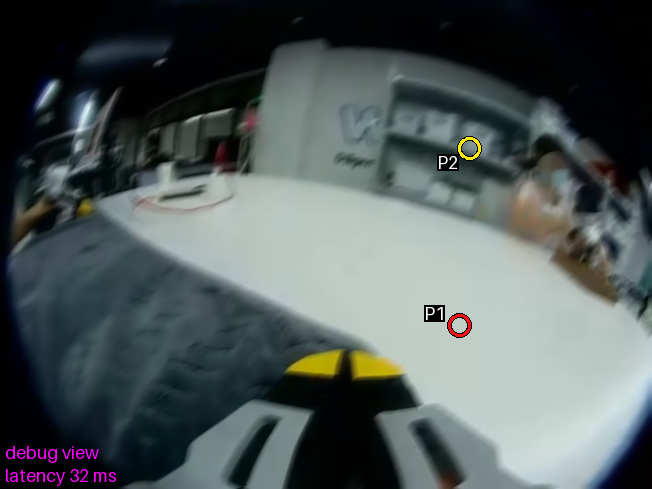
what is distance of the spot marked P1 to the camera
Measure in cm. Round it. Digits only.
16

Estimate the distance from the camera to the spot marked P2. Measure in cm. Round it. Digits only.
148

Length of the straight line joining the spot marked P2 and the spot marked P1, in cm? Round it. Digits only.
195

